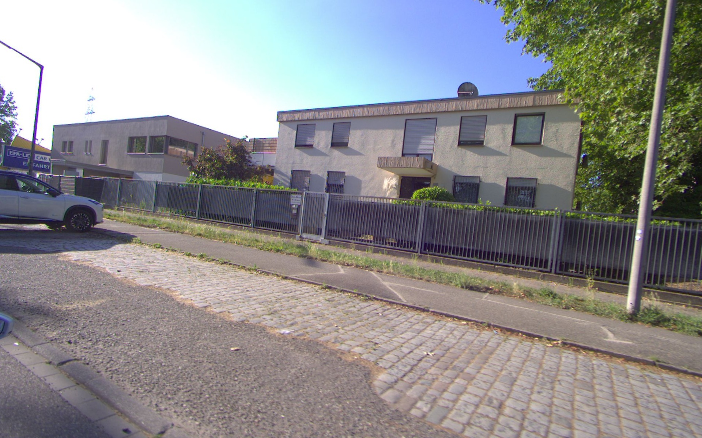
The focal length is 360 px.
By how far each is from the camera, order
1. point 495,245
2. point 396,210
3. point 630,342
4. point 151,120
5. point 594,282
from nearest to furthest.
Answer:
point 630,342 < point 594,282 < point 495,245 < point 396,210 < point 151,120

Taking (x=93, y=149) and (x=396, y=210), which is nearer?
(x=396, y=210)

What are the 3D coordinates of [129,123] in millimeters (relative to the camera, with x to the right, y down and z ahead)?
(-20089, -9117, 32533)

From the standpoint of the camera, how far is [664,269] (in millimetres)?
9475

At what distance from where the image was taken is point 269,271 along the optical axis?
7.82 metres

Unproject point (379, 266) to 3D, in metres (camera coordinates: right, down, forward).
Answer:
(0.72, 0.97, 9.71)

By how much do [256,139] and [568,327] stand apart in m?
25.3

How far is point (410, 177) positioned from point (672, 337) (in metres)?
13.9

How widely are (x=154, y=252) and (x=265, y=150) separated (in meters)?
18.8

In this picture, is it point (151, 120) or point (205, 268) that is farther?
point (151, 120)

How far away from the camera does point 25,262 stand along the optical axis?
21.0ft

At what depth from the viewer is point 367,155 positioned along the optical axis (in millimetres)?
19741

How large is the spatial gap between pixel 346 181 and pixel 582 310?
48.6ft

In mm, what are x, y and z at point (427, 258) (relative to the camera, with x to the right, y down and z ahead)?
(2624, 992, 12549)

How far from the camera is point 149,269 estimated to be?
6.81 m

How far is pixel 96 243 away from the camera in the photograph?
9.64 metres

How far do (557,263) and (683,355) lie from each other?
6491mm

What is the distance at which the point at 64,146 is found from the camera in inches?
1566

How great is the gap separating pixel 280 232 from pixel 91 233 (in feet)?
25.1

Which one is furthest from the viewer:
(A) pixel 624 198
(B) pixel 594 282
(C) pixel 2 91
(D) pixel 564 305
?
(C) pixel 2 91

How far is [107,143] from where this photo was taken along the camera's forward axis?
34.8 meters

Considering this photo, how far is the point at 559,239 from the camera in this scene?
10.7 m

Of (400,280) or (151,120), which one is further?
(151,120)
